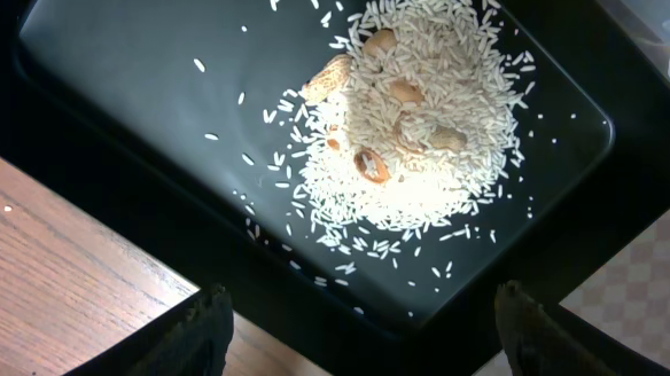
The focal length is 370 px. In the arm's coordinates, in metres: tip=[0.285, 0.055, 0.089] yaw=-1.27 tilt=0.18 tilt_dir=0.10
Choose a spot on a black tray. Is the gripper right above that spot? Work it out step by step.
Black tray: at (164, 209)
Going straight down, the gripper lands at: (353, 186)
Error right in the picture: about -0.090 m
Error up in the picture: about -0.009 m
Picture right, in the arm's axes = (cos(yaw), sin(yaw)) = (cos(-1.27), sin(-1.27)) = (0.296, -0.955)
Picture up, in the arm's axes = (-sin(yaw), cos(yaw)) = (0.955, 0.296)
Move = error right * picture right + error up * picture up = -0.090 * (0.296, -0.955) + (-0.009) * (0.955, 0.296) = (-0.035, 0.083) m
Target = tip + move = (0.285, 0.055) + (-0.035, 0.083) = (0.250, 0.138) m
Distance to move = sqrt((-0.035)^2 + 0.083^2) = 0.090 m
Lined up (within 0.02 m)? 0.090 >= 0.02, so no
